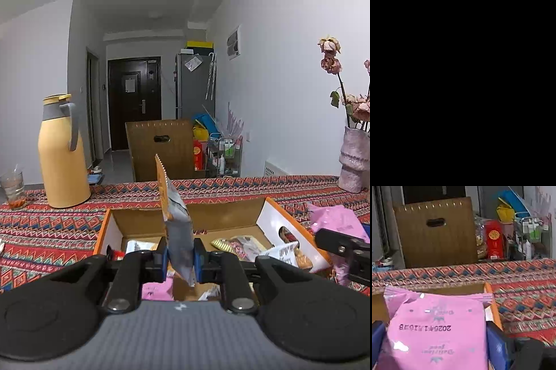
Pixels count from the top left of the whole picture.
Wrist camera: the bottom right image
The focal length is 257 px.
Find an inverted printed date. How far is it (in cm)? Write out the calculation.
Position in the image: (424, 327)
Endpoints: (398, 327), (451, 328)
Size in the image = √((451 - 398)² + (328 - 327)²) = 53 px
Physical size ≈ 2.6 cm
Depth = focal length × physical size / size in the image = 257 × 2.6 / 53 = 12.6 cm
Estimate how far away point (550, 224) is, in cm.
191.4
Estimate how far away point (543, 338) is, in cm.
35.2
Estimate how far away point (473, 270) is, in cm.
67.2
